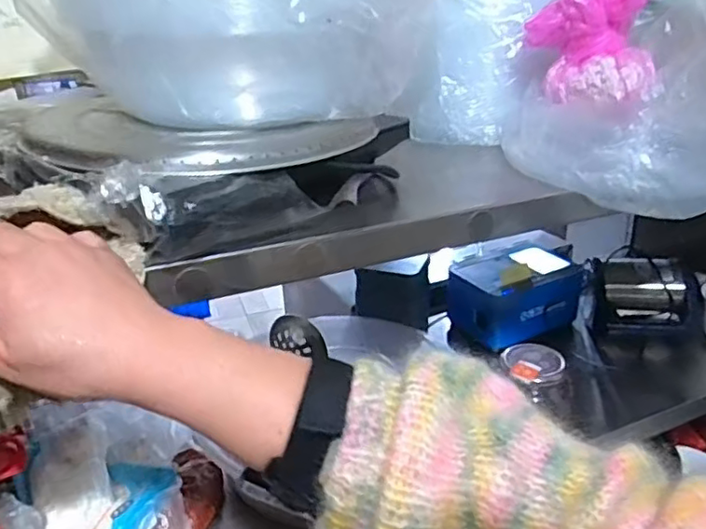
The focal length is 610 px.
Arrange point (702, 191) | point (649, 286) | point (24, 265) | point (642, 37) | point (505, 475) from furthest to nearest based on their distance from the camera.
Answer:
1. point (649, 286)
2. point (642, 37)
3. point (702, 191)
4. point (24, 265)
5. point (505, 475)

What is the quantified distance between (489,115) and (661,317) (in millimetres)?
418

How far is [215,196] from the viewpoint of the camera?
1.262 ft

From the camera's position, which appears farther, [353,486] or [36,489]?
[36,489]

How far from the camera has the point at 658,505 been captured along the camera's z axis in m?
0.252

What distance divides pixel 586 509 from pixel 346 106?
337mm

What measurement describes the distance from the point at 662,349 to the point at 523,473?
0.735m

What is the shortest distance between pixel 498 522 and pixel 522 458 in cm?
3.0

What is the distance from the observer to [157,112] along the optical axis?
46.4 centimetres

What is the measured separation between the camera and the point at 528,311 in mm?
829

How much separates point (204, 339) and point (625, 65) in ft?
1.417

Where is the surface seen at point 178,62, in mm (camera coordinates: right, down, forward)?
(-118, -137, 423)

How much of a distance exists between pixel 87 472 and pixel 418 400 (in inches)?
16.14

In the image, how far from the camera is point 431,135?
2.222 feet

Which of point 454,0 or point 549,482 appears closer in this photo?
point 549,482

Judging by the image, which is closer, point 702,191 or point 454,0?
point 702,191

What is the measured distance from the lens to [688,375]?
0.864 m

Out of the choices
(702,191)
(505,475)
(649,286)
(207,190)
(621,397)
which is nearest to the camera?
(505,475)

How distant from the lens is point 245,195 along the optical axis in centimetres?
39.7

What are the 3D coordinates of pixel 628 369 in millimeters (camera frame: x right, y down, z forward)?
(362, 138, 794)

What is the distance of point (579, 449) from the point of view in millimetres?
297

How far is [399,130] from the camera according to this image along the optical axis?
0.560 meters

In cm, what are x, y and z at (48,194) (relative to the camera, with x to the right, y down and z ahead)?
(-18.5, -4.3, 38.2)
